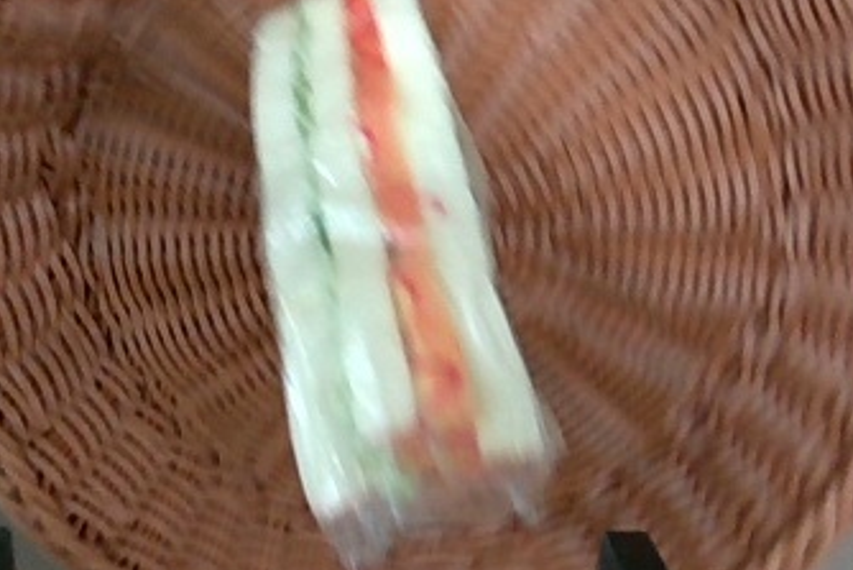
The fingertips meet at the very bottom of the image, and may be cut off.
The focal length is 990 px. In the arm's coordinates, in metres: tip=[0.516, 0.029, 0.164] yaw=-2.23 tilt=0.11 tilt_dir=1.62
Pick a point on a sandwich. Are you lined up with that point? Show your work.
Sandwich: pixel (386, 274)
Where the gripper would land: (340, 449)
Gap right in the image ≈ 0.007 m
Gap up in the image ≈ 0.028 m
Image right, in the arm's axes = (cos(yaw), sin(yaw)) = (cos(-2.23), sin(-2.23)) = (-0.612, -0.790)
Image up, in the arm's axes = (-sin(yaw), cos(yaw)) = (0.790, -0.612)
Move = gap right * image right + gap up * image up = 0.007 * (-0.612, -0.790) + 0.028 * (0.790, -0.612) = (0.018, -0.023) m
Goal = tip + move = (0.516, 0.029) + (0.018, -0.023) = (0.534, 0.006) m
Length of the move = sqrt(0.018^2 + (-0.023)^2) = 0.029 m
Lined up (within 0.02 m)? 0.029 >= 0.02, so no
